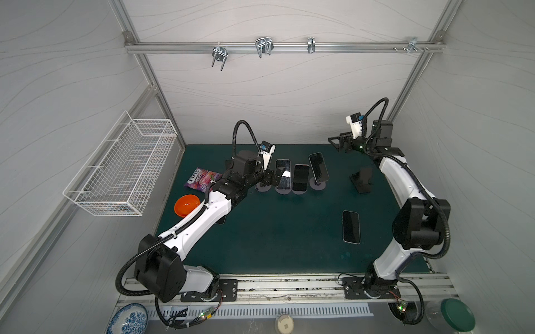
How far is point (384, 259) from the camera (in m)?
0.629
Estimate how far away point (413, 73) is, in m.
0.922
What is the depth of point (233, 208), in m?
0.571
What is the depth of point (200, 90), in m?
0.996
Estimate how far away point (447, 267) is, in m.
0.801
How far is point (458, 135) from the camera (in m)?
0.742
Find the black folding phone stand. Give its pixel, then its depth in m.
(233, 163), 0.591 m
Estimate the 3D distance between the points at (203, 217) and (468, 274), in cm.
91.1
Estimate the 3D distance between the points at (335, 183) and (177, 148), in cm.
94.9
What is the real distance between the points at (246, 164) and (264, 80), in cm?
53.9
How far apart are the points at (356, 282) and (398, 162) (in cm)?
48.6
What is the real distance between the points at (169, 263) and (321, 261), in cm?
61.7
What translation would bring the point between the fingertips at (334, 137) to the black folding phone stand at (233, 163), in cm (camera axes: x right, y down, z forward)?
-37.8, 11.5, -27.9
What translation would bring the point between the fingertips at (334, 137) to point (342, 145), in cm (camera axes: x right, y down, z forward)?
0.4, 4.5, -8.5
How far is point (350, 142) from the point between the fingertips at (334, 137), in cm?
10.5
